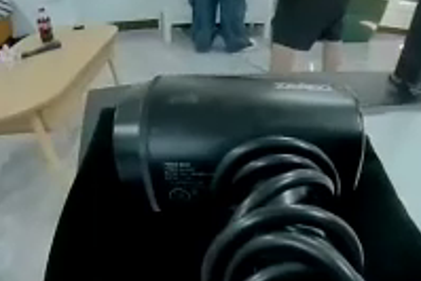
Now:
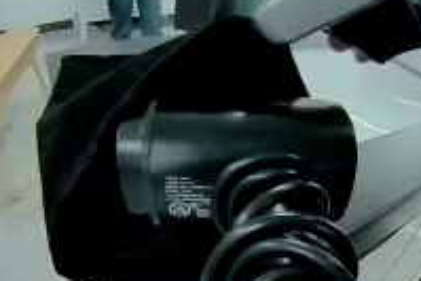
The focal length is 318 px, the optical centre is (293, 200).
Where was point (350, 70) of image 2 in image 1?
out of view
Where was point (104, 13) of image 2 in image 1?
[188, 16]
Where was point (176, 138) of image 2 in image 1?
moved
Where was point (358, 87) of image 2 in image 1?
out of view
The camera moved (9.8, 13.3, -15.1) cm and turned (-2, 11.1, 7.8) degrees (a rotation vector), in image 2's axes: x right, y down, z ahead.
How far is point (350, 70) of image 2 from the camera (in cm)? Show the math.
In image 1: out of view, so can't triangulate
Depth by eye: about 63.2 cm
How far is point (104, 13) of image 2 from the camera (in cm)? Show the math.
In image 1: (188, 16)
Lens distortion: too large to triangulate
Depth by eye: about 249.2 cm
